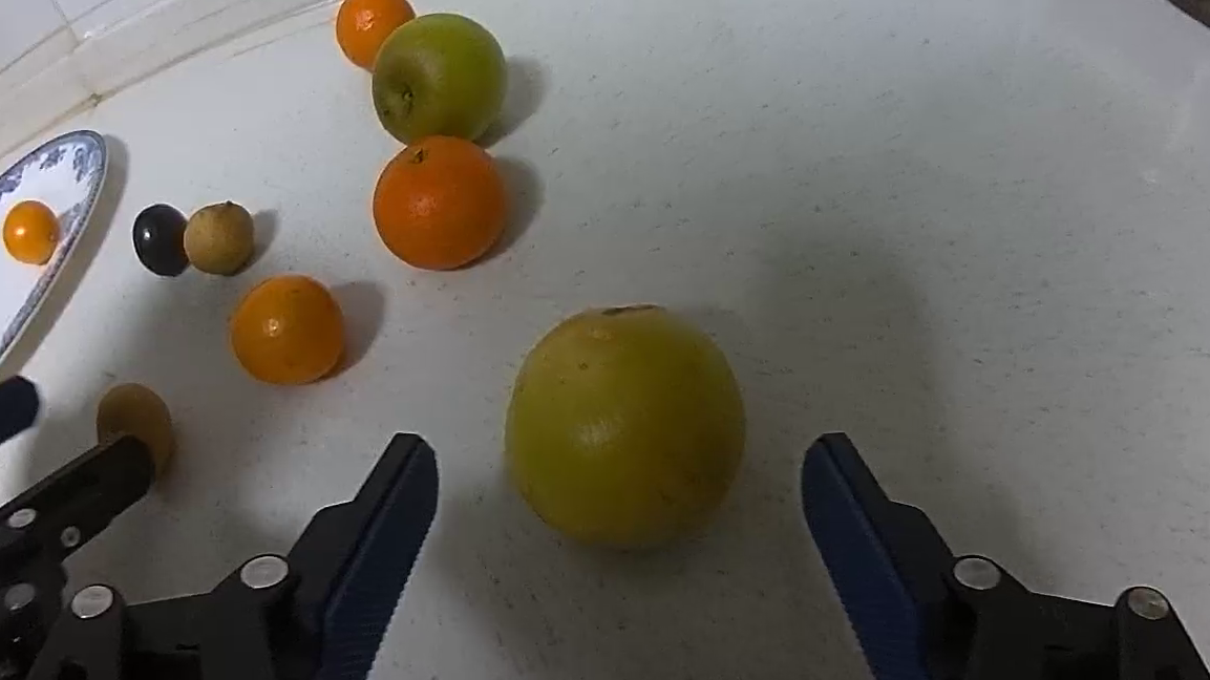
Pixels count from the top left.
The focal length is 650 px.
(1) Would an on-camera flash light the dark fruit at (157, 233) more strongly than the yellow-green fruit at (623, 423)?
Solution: no
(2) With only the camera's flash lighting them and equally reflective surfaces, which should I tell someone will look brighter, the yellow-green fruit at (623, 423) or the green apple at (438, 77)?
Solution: the yellow-green fruit
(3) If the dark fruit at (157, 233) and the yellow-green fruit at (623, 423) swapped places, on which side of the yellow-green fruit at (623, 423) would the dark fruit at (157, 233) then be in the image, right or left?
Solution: right
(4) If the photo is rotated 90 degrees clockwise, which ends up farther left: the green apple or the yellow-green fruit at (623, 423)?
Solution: the yellow-green fruit
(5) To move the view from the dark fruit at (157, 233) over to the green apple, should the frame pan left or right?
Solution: right
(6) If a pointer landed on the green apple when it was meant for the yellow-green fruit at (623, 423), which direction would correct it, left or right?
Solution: right
